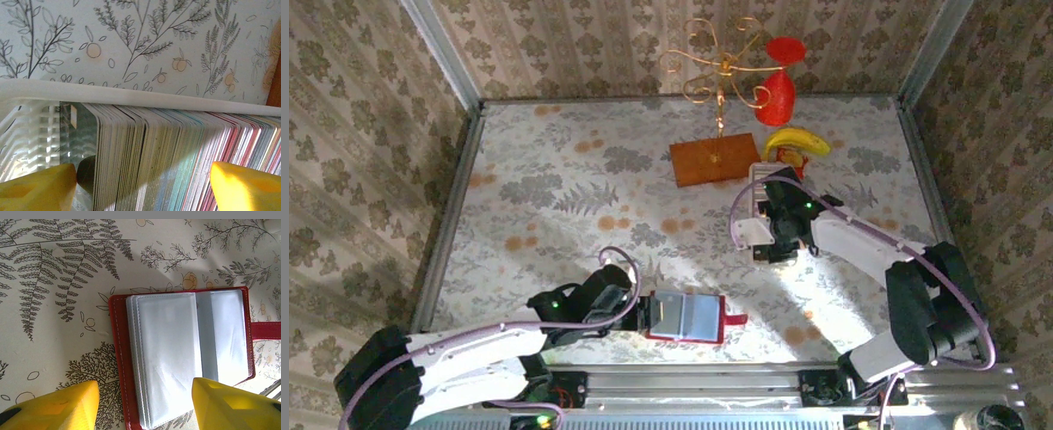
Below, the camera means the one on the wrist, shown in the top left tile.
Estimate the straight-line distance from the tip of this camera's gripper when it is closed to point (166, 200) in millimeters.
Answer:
23

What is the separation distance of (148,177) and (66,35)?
9.1 cm

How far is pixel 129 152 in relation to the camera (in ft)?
0.24

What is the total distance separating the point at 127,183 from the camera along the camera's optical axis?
80mm

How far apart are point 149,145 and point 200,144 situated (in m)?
0.03

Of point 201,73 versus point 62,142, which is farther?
point 201,73

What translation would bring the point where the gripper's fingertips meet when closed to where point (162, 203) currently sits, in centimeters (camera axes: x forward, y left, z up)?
(0.3, -1.1, -2.0)

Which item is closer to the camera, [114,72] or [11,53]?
[11,53]

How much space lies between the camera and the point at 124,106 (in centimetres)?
8.8

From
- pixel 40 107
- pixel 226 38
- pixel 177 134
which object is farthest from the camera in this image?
pixel 226 38

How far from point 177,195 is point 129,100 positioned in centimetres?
6.3

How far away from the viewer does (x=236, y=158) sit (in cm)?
11.3

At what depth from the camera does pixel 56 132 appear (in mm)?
114

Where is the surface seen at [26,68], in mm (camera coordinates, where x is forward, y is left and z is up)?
(97, 66, 21)

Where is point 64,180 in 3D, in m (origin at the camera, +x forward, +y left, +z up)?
(0.075, 0.034, -0.033)

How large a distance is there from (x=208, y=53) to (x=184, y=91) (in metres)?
0.04

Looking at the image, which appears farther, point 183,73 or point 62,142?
point 183,73

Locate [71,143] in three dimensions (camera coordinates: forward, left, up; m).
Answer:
(0.095, 0.039, -0.021)

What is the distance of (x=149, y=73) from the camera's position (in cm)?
12.9

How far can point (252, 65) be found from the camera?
0.566ft

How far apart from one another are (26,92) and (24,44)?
4.2 centimetres

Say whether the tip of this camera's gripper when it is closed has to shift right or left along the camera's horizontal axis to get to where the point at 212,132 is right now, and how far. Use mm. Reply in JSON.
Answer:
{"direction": "right", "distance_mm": 38}

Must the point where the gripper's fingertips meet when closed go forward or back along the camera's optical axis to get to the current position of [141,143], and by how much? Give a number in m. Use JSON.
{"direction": "back", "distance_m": 0.018}

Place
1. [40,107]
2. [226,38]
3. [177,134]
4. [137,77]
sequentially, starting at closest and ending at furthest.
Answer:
[177,134]
[40,107]
[137,77]
[226,38]

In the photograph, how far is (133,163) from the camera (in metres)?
0.08

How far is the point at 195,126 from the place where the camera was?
0.09m

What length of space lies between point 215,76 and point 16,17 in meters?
0.15
